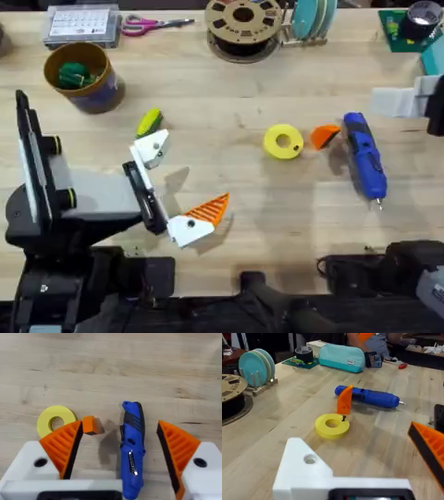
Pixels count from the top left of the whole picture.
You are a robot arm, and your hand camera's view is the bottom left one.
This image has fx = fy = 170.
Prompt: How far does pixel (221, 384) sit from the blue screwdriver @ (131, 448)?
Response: 277 mm

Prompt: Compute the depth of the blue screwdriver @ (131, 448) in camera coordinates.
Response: 350 mm

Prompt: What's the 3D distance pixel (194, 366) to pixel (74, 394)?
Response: 306 mm

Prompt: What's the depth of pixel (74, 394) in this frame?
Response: 417 mm

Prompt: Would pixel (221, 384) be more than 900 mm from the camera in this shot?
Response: nope

